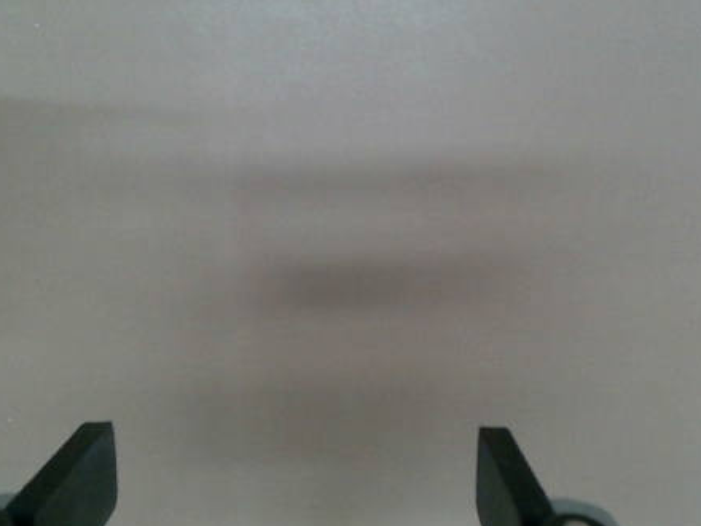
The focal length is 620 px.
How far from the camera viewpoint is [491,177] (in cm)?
51.4

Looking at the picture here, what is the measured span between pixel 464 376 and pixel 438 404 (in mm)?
35

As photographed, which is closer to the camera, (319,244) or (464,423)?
(319,244)

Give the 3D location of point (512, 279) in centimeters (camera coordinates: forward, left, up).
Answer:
(54.1, -14.1, -1.4)

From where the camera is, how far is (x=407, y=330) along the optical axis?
0.556 meters

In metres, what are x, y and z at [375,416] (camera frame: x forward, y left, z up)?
(0.581, -0.022, -0.141)

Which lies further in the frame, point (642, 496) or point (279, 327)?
point (642, 496)

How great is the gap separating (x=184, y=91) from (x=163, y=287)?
0.564ft

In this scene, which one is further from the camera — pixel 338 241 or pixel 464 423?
pixel 464 423

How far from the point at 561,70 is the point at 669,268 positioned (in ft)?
0.651

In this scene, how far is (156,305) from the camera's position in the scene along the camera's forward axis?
550 mm

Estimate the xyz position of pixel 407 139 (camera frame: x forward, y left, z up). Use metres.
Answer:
(0.505, -0.047, 0.102)

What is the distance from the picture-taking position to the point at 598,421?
0.582m

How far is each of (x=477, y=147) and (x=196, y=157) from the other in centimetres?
23.4

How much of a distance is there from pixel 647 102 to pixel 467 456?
0.353 m

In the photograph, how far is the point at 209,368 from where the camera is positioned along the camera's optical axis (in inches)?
22.34

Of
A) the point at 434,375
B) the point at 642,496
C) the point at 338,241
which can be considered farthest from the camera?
the point at 642,496

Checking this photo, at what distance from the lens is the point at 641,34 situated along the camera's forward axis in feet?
1.574

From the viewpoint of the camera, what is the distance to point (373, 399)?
576 mm

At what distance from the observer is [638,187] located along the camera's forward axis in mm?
517

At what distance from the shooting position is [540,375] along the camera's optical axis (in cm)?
56.8

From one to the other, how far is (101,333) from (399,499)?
1.050 feet

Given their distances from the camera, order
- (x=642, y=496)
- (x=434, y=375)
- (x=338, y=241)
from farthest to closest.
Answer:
(x=642, y=496)
(x=434, y=375)
(x=338, y=241)
